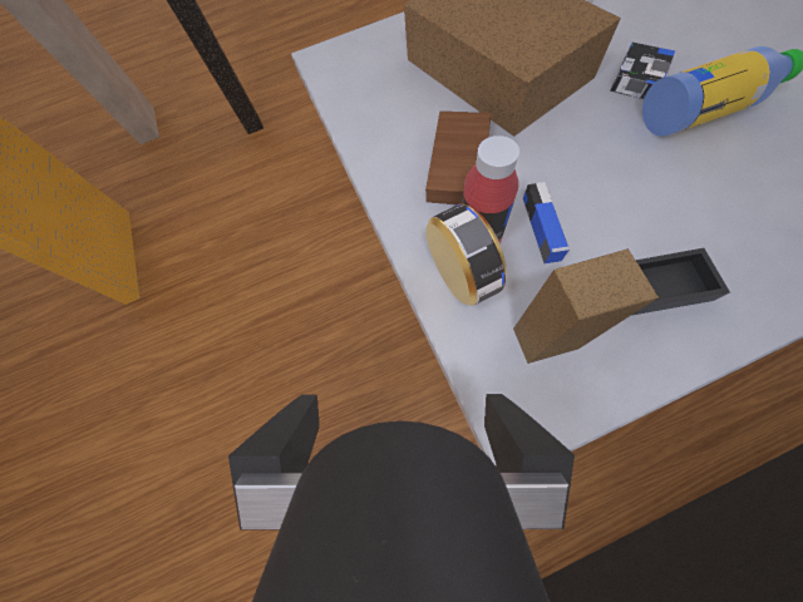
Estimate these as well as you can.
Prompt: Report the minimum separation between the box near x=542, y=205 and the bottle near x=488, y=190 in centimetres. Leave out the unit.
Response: 3.1

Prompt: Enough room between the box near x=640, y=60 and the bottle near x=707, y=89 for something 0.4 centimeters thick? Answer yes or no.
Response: yes

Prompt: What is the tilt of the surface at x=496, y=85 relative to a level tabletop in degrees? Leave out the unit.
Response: 90

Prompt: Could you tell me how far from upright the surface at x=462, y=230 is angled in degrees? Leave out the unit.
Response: 88

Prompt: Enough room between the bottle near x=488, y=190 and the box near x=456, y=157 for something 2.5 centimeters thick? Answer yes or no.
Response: no

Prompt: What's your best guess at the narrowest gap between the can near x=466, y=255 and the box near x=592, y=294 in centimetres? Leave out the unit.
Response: 2.6

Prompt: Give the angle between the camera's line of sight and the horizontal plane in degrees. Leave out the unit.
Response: 67

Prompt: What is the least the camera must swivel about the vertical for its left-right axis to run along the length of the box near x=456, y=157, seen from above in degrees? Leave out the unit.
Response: 80

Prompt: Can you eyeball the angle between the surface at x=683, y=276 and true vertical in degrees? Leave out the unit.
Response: 90

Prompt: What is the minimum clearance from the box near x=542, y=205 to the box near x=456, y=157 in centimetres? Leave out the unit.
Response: 4.3

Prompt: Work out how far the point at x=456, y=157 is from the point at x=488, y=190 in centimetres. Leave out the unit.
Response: 12.2

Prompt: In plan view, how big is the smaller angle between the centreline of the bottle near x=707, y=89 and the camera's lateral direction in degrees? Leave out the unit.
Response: 19

